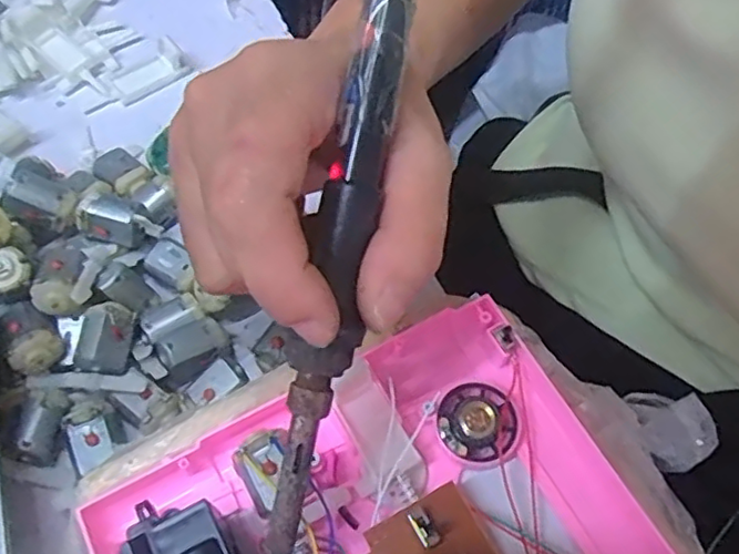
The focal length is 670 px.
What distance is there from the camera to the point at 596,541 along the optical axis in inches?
8.97

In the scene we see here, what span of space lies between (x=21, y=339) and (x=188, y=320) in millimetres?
62

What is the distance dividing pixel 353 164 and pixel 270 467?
0.10 meters

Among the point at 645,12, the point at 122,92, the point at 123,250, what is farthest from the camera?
the point at 122,92

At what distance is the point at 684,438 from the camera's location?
26.4 cm

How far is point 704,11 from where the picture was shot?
0.20 m

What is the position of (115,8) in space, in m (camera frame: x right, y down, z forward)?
(-0.147, -0.156, 0.389)

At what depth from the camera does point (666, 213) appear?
0.802 ft

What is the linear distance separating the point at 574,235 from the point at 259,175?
0.780 ft

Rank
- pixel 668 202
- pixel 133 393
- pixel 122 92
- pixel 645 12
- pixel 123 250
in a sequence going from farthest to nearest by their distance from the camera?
pixel 122 92, pixel 123 250, pixel 133 393, pixel 668 202, pixel 645 12

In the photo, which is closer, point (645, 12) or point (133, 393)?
point (645, 12)

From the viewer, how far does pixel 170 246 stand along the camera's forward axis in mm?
296

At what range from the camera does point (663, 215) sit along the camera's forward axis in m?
0.25

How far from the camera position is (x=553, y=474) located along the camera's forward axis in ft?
0.79

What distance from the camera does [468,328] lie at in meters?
0.26

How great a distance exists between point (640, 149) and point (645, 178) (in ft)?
0.04

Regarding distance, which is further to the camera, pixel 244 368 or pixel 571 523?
pixel 244 368

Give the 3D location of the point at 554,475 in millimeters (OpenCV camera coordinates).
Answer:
(66, 71, 240)

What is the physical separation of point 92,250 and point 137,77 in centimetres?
11.9

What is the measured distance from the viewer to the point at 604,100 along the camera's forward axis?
0.24 metres

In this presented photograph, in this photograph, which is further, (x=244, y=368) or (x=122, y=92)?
(x=122, y=92)

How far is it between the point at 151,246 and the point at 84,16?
167 millimetres

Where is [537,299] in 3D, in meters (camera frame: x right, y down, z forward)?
(0.098, 0.013, 0.394)
